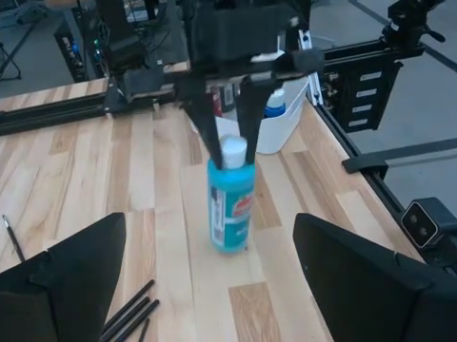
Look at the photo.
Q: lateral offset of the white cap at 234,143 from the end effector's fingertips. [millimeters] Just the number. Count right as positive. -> 33
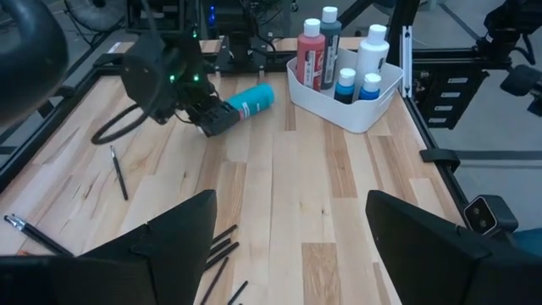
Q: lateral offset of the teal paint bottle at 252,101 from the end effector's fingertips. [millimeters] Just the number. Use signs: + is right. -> -50
